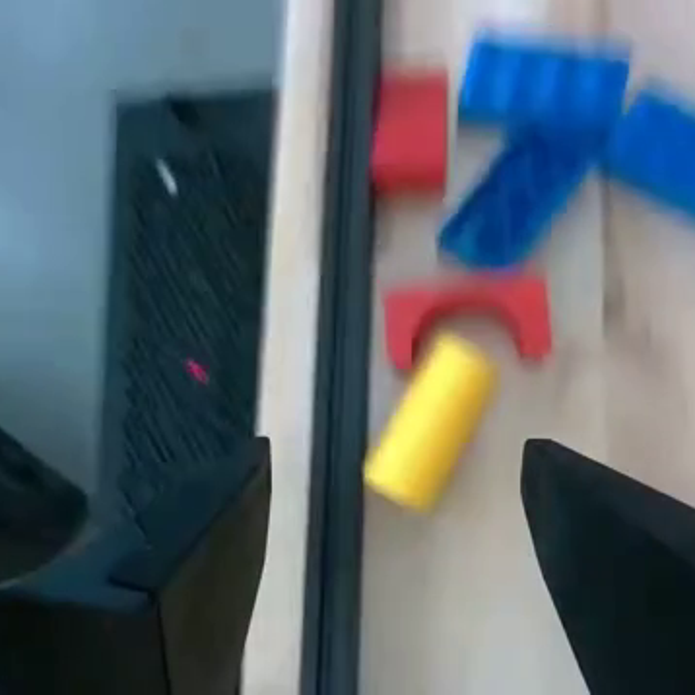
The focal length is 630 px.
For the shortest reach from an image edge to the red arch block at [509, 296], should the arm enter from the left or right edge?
right

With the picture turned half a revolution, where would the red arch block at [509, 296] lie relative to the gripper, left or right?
left

